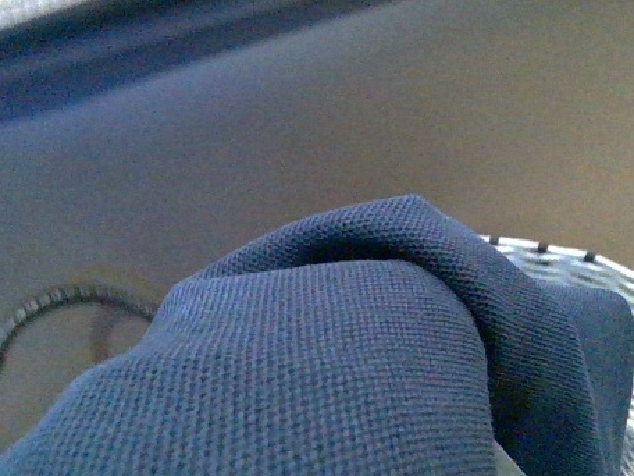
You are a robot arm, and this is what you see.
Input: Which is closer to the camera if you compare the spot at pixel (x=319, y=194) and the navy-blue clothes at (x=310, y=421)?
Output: The navy-blue clothes at (x=310, y=421)
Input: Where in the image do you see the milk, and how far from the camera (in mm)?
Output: The camera can't see the milk from here.
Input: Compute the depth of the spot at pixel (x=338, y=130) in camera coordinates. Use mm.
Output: 340 mm
